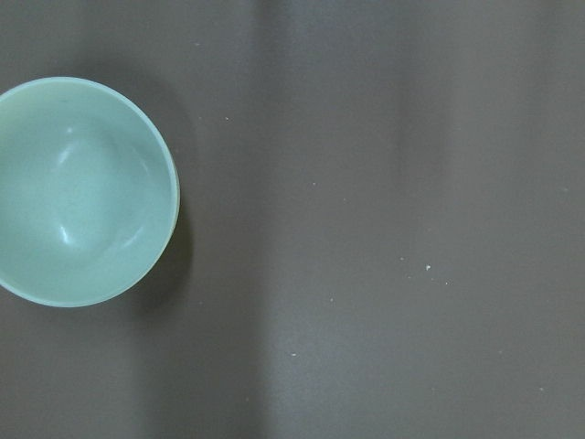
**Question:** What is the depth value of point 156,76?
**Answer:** 298 mm

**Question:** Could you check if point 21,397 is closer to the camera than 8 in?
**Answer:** no

